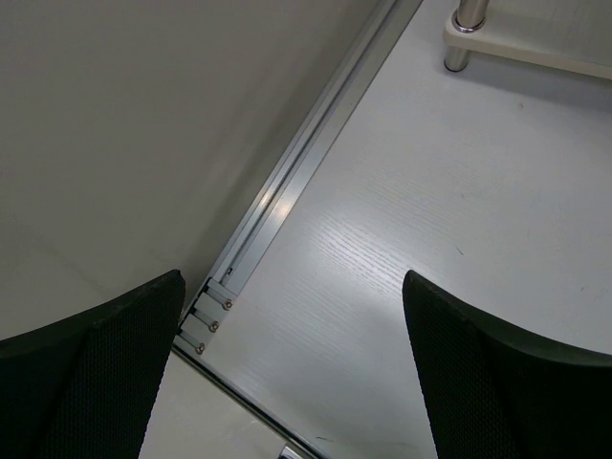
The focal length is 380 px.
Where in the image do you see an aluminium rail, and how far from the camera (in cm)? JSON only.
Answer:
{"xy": [306, 163], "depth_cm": 44.0}

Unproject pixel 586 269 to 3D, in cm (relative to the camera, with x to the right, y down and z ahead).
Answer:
(27.4, 3.5, 36.2)

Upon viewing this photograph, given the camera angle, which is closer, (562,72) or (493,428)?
(493,428)

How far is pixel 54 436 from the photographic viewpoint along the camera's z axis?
0.252 feet

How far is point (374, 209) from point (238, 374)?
232 mm

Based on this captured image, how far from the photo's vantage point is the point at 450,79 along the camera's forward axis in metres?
0.42

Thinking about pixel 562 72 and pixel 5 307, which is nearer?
pixel 5 307

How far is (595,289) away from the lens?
35.8 centimetres

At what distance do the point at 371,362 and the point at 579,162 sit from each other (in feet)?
0.98

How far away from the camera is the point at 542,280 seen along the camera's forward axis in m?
0.37

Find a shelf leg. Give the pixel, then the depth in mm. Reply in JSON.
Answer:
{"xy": [457, 58], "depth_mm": 406}

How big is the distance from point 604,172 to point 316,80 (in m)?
0.32

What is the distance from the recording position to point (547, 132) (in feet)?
1.29

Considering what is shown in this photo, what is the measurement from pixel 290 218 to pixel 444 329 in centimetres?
33.7

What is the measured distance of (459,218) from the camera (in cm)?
39.4

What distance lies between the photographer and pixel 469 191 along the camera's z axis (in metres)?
0.40

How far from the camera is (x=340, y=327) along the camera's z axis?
0.40 m

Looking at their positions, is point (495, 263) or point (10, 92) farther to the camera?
point (495, 263)

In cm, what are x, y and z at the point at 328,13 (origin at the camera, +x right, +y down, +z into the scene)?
(2.6, -25.5, 43.4)
